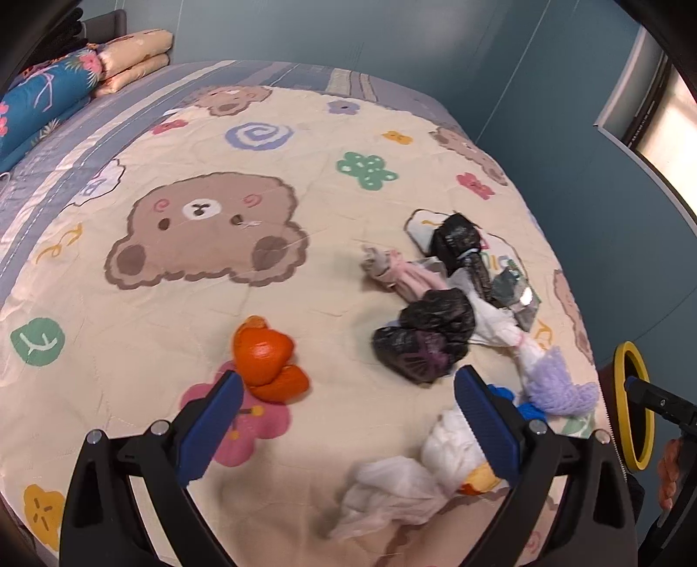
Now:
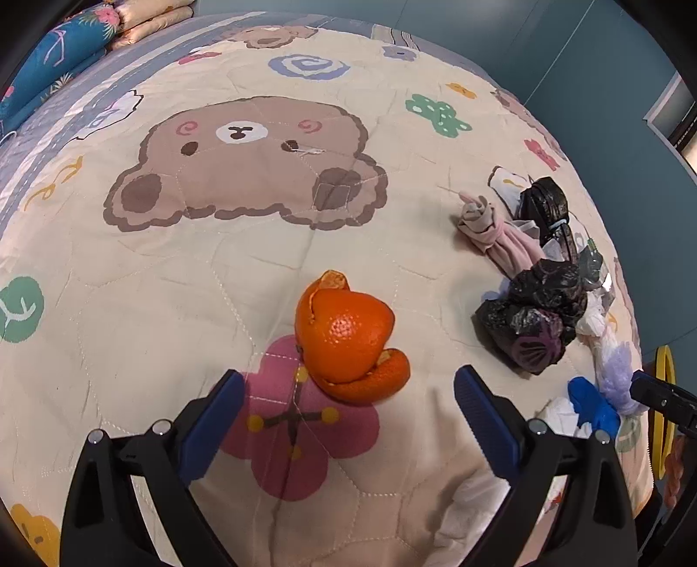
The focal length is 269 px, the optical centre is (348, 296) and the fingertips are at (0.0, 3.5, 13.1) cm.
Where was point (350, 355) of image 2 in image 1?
[260, 368]
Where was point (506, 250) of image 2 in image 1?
[406, 286]
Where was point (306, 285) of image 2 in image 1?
[238, 326]
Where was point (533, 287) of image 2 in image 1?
[414, 314]
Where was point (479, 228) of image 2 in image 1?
[377, 272]
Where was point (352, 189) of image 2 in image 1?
[280, 252]
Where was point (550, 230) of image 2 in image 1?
[459, 260]
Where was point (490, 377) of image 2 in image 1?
[386, 388]
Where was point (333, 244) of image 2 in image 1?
[263, 297]
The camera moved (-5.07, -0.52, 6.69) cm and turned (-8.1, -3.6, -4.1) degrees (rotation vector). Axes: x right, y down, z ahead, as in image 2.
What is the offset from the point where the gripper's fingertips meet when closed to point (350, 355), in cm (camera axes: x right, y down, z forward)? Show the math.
Same point in image 1: (260, 368)
Lens distortion: too large to triangulate
Depth: about 10.9 cm
Right of the camera = (x - centre x) * depth / focal length = (350 - 348) * 10.9 / 269 = 0.1 cm
Down from the camera = (y - centre y) * depth / focal length = (355 - 296) * 10.9 / 269 = 2.4 cm
Offset = (right, down, depth) - fingertips = (0.1, 2.4, 10.9) - (0.0, 3.5, 13.1) = (0.1, -1.1, -2.2) cm
Is that point where the fingertips would close? maybe
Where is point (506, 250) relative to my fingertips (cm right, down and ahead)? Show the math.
Same point in image 1: (406, 286)
Lens distortion: too large to triangulate
Depth: about 18.5 cm
Right of the camera: about 12.6 cm
Down from the camera: about -3.7 cm
Offset = (right, down, depth) - fingertips = (12.6, -3.7, 18.5) - (0.0, 3.5, 13.1) = (12.6, -7.2, 5.4) cm
Is that point where the fingertips would close? no
